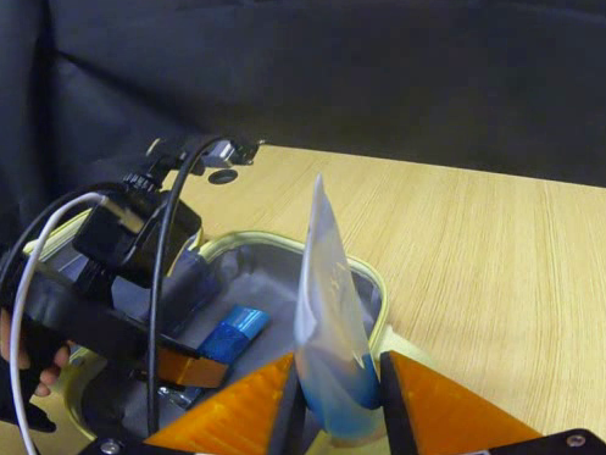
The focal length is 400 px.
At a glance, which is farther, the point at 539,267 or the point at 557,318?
the point at 539,267

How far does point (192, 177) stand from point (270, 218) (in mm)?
215

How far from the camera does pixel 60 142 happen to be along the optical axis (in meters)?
0.841

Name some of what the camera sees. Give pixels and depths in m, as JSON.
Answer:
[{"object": "tube", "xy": [332, 333], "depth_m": 0.114}]

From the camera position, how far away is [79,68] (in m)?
0.753

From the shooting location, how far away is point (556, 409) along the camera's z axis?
26.2 cm

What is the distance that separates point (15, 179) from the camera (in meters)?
0.717

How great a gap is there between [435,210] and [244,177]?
0.321 meters

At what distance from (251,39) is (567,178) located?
548mm

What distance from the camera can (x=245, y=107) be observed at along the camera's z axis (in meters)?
0.663

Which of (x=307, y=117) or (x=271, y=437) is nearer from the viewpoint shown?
(x=271, y=437)

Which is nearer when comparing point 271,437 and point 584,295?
point 271,437

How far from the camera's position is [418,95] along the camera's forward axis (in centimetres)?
50.9

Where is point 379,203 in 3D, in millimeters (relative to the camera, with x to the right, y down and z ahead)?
(109, -38, 552)

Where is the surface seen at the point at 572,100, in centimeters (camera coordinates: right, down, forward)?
(35.0, -17.9, 40.1)

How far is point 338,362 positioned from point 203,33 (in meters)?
0.645

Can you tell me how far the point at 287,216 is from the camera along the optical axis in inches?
21.80

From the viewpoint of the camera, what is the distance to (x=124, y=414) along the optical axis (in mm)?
290
